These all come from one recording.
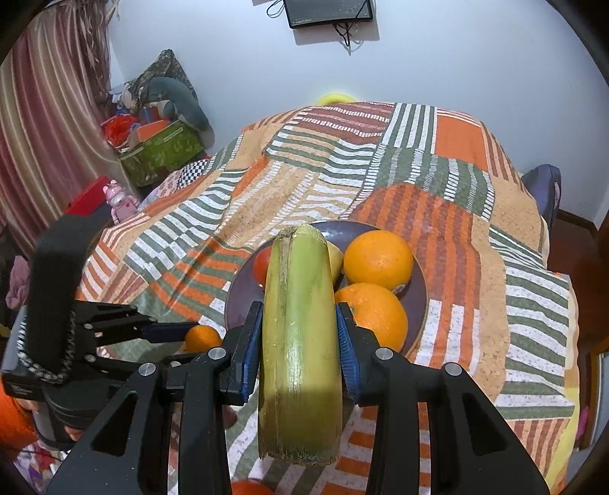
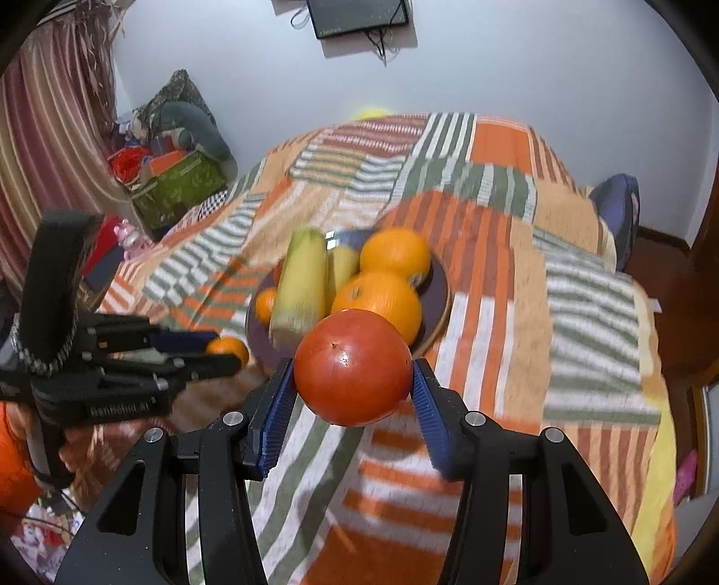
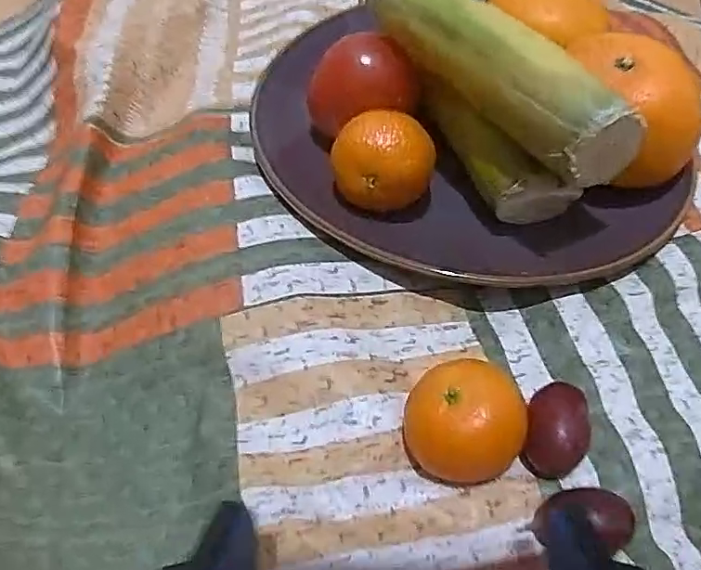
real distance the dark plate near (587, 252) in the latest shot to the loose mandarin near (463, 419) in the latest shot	9 centimeters
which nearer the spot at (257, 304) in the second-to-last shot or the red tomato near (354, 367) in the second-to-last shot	The red tomato near (354, 367) in the second-to-last shot
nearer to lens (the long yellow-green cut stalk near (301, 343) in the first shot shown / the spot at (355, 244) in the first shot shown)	The long yellow-green cut stalk near (301, 343) in the first shot shown
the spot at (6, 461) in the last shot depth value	16 centimeters
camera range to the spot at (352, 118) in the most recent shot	21 centimeters
